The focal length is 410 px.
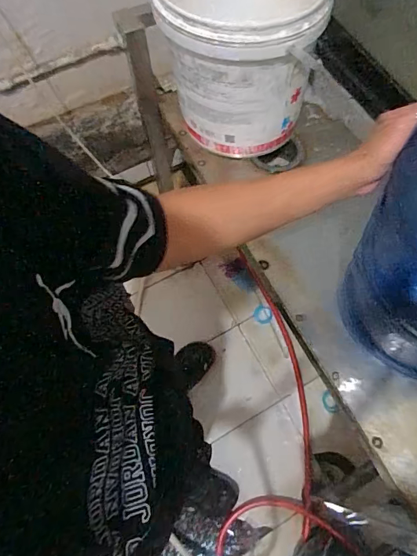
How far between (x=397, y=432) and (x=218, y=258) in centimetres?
98.0

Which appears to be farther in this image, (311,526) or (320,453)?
(320,453)

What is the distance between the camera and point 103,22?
1.132 metres

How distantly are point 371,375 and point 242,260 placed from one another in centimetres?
87.3

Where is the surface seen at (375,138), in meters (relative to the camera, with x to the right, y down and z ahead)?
(0.179, -0.150, 0.409)

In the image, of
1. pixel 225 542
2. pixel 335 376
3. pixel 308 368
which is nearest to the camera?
pixel 335 376

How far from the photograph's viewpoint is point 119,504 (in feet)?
1.369

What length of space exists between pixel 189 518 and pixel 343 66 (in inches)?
52.48

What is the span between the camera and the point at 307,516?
1216 millimetres

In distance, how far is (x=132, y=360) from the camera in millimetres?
465

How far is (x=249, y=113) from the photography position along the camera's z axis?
2.490 feet

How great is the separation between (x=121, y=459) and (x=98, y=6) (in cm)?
115.7

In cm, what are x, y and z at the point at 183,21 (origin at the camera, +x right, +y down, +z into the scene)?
(-3.7, -40.5, 61.9)

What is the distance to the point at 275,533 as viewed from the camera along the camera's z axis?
1.270 meters

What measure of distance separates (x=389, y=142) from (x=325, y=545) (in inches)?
46.32

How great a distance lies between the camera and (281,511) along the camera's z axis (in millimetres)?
1253

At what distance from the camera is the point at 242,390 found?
4.619ft

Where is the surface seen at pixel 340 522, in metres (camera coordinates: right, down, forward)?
(0.378, 0.689, 1.161)

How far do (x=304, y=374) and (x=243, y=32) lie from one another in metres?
1.139

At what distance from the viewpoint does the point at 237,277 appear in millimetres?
1518

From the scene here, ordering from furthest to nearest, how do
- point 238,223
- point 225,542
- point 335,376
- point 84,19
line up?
point 225,542, point 84,19, point 335,376, point 238,223

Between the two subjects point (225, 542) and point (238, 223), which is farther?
point (225, 542)

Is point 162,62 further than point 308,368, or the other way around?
point 308,368
